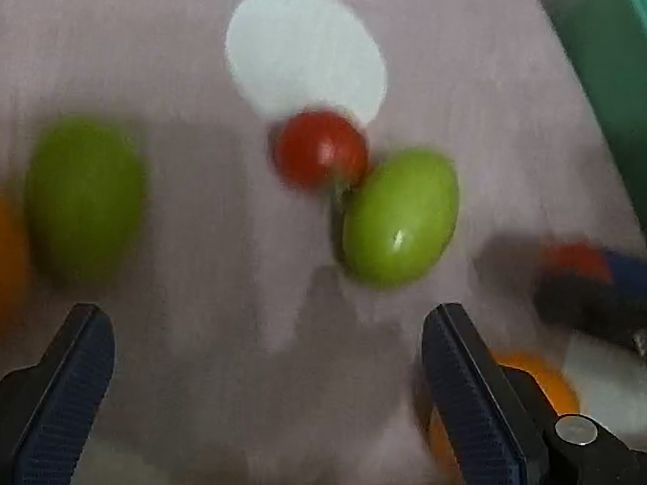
The physical width of the green fruit comes out to 3.3 cm.
Comparing the green fruit and the small red tomato, the smaller distance from the camera belongs to the green fruit.
The green fruit at x=84, y=200 lies at a distance from the small red tomato at x=319, y=150 of about 8.1 cm.
